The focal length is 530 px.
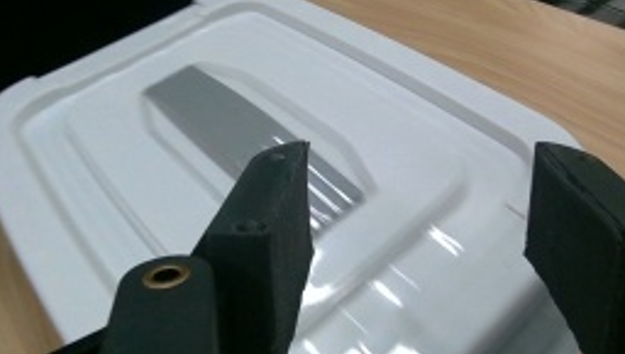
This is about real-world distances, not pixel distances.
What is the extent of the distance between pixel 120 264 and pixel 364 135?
100 millimetres

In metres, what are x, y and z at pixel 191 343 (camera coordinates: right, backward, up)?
(-0.012, -0.056, -0.017)

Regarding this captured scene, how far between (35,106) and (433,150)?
0.612 ft

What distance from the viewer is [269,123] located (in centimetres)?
22.8

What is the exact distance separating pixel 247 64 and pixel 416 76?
0.283 feet

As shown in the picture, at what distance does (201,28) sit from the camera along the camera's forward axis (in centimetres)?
29.4

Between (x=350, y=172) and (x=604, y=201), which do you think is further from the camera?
(x=350, y=172)

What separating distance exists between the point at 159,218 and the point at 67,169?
55mm

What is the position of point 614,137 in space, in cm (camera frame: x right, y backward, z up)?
(21.0, -34.6, 2.7)

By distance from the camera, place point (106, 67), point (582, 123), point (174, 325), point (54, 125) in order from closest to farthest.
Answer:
point (174, 325) < point (54, 125) < point (106, 67) < point (582, 123)

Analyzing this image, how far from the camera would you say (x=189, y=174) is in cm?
21.7

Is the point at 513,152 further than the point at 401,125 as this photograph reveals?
No

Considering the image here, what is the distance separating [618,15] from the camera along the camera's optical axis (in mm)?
1492

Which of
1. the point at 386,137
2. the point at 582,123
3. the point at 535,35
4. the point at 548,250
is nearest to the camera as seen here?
the point at 548,250

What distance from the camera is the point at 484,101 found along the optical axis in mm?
207

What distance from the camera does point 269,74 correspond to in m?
0.254

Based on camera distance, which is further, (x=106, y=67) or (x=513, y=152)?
(x=106, y=67)

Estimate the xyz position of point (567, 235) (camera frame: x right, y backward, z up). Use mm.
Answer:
(40, -80, -9)

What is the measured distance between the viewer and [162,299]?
0.208ft

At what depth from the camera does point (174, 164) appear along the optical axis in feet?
0.728

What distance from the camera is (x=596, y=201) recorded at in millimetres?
72

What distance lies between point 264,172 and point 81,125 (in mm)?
188
